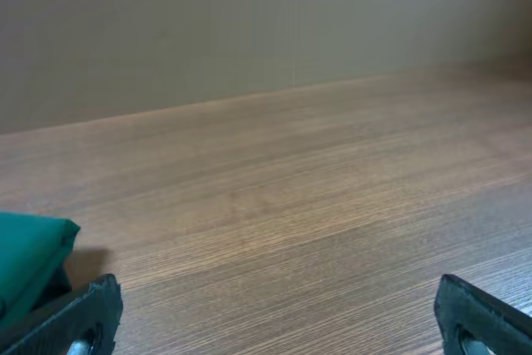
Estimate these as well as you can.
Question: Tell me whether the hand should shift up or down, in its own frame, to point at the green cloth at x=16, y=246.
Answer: Go down.

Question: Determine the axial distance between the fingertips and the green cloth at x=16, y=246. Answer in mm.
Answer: 118 mm or so.

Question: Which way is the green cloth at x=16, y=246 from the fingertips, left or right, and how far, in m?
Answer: Maybe 0.194 m to the left.

